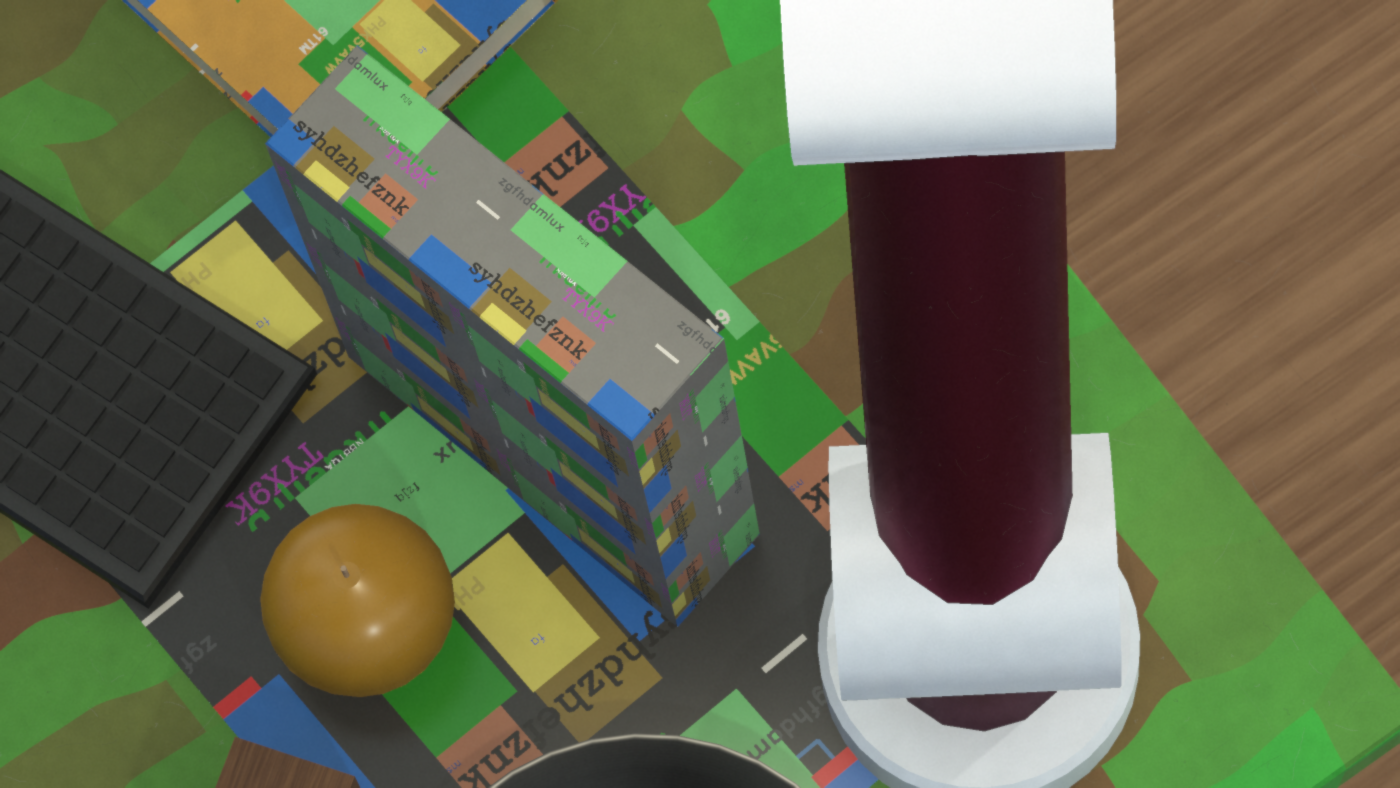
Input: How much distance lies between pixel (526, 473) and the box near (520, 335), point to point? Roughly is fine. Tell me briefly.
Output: The distance is about 21 centimetres.
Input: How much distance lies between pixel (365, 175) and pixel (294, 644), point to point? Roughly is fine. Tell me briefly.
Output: The distance is about 25 centimetres.
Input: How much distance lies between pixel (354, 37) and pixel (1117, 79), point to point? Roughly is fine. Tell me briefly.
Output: The distance is about 100 centimetres.
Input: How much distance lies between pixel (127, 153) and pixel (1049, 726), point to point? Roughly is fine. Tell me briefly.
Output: The distance is about 50 centimetres.
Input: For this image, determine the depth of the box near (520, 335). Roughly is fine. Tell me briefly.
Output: The depth is 208 centimetres.
